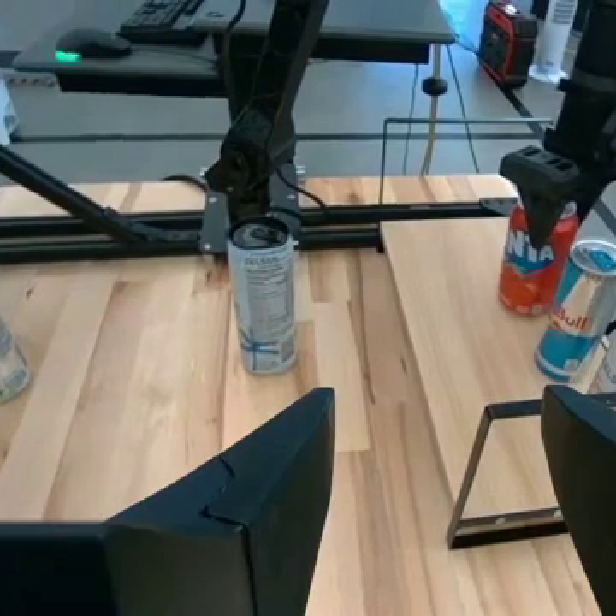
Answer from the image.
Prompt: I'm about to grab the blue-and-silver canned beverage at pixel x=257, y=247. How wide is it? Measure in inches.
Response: 2.1

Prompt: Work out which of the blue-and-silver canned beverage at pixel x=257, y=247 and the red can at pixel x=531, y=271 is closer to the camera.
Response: blue-and-silver canned beverage

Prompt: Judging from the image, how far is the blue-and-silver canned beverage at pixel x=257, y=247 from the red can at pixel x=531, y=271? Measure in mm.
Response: 262

